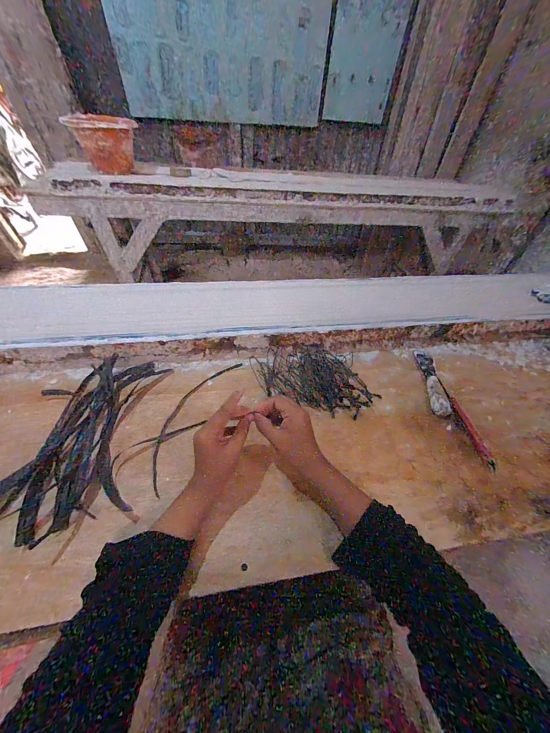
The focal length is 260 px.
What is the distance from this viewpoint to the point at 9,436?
41.8 centimetres

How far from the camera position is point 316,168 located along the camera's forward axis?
2025mm

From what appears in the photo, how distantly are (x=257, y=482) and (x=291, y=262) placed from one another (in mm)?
2391

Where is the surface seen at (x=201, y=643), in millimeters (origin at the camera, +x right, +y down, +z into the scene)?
(-81, 305, 283)

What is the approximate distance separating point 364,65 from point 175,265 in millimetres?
1857

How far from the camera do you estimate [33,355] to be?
1.629 ft

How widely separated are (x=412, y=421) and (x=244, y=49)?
2.237 meters

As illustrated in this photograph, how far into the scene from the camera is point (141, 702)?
24.0cm

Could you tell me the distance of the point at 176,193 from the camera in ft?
3.877

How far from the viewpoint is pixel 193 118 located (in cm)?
172.8

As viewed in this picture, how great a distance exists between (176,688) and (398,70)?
2726mm

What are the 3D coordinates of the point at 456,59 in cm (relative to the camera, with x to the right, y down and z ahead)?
(101.8, -172.5, 144.4)

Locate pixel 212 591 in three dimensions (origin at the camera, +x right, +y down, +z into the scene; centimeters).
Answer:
(-7.6, 27.3, 31.2)

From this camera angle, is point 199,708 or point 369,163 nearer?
point 199,708

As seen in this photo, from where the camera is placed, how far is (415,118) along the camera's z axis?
5.642 feet

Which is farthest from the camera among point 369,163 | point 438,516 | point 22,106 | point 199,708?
point 369,163

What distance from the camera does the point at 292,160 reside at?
6.480 feet

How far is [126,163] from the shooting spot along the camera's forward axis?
109.7 cm

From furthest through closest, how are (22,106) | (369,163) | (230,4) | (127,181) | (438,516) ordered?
(369,163) → (22,106) → (230,4) → (127,181) → (438,516)

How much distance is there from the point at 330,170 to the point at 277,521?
2.505 m

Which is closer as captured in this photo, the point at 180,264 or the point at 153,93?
the point at 153,93

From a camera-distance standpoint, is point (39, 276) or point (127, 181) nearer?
point (127, 181)

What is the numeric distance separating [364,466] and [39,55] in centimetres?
243.4
